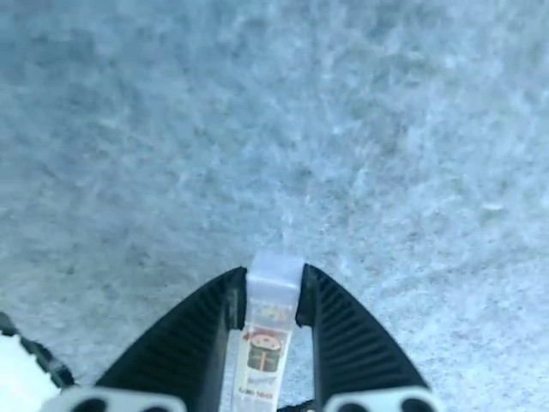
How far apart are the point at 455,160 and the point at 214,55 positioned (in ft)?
0.275

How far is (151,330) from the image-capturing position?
0.095 metres

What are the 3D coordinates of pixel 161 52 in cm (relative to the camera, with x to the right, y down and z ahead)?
(-3.4, -4.3, 10.8)

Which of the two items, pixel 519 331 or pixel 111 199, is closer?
pixel 111 199

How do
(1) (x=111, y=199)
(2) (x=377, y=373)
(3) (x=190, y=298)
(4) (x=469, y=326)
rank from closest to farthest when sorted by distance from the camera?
1. (2) (x=377, y=373)
2. (3) (x=190, y=298)
3. (1) (x=111, y=199)
4. (4) (x=469, y=326)

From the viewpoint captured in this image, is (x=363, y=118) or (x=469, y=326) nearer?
(x=363, y=118)

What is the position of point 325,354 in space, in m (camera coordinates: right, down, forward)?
(0.009, 0.035, 0.091)

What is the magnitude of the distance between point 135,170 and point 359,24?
0.084 metres

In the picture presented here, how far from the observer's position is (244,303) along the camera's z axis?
0.118 metres

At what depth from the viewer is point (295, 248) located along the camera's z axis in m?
0.151

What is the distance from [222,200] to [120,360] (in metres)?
0.065

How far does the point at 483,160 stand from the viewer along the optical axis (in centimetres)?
13.0

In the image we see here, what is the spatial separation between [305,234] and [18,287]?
123 millimetres

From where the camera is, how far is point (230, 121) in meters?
0.121

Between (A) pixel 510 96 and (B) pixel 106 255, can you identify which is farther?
(B) pixel 106 255

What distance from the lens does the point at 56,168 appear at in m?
0.129

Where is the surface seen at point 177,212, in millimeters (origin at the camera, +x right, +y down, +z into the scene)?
(-39, 2, 141)

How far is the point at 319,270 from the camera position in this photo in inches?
4.84

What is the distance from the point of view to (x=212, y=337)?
3.78 inches

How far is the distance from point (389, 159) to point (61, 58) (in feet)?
0.337

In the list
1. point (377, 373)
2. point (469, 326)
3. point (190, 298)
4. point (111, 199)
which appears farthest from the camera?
point (469, 326)

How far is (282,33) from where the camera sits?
0.344 feet

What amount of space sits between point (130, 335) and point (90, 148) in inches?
3.88
